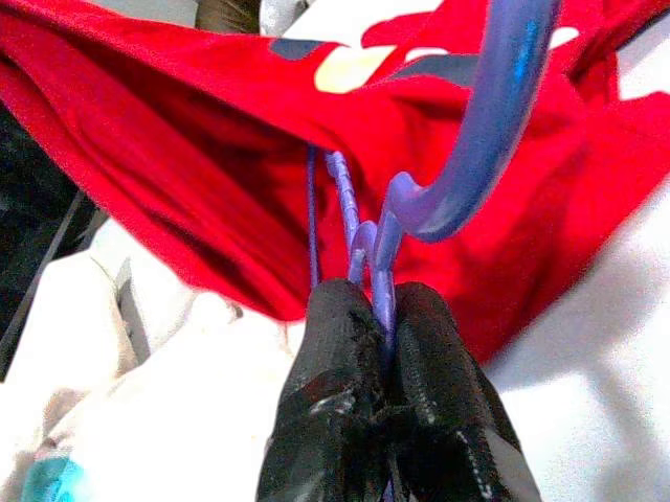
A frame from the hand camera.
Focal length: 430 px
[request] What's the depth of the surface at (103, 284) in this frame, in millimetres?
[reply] About 429 mm from the camera.
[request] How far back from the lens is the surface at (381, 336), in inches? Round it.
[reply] Roughly 3 in.
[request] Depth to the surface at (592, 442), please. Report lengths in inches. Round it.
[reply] Maybe 6 in.
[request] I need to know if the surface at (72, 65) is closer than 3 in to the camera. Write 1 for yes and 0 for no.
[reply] 0
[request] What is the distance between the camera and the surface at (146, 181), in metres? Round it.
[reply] Estimated at 0.19 m.
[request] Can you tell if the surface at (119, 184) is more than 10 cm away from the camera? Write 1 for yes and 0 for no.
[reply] 1
